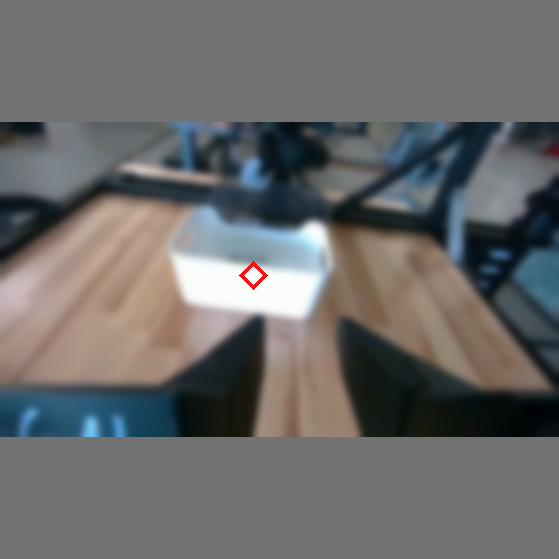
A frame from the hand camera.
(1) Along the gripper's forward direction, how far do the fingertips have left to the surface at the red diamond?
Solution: 20.6 cm more.
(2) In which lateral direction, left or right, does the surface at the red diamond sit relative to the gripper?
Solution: Left, that's it.
